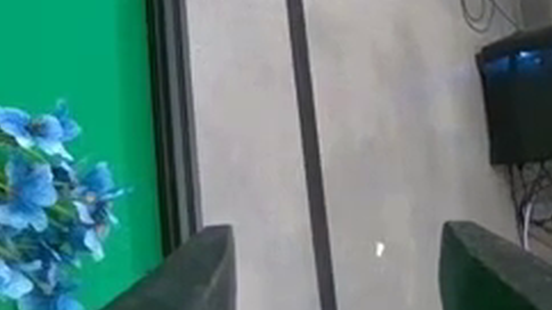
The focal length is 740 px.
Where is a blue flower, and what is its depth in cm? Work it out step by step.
Pixel: (28, 174)
Opposite edges: (20, 228), (36, 164)
Apparent size = sqrt((36 - 20)^2 + (228 - 164)^2) = 66 px
True size ≈ 3.2 cm
Distance from the camera = focal length * true size / apparent size = 740 * 3.2 / 66 = 35.9 cm
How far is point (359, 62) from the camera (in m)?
2.226
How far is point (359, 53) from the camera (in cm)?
223.4
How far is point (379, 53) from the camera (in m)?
2.324
